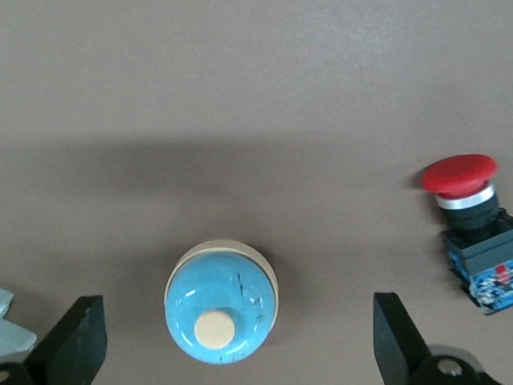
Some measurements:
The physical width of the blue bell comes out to 6.0 centimeters.
